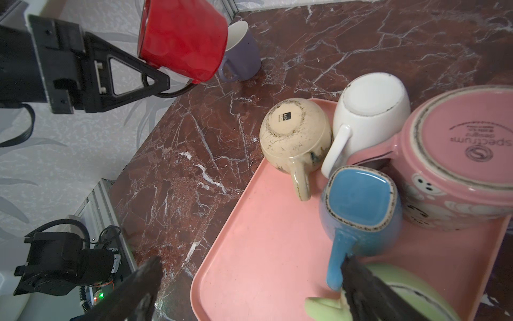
Query: In a horizontally flipped copy of this photo, is the blue mug at (360,211) to the right or left of the red mug at (184,28)?
Result: Left.
Query: Suppose a robot labels objects in order along a horizontal pass, and the red mug at (184,28) gets a later label than the blue mug at (360,211). Did it start at the left or right?
Result: Right.
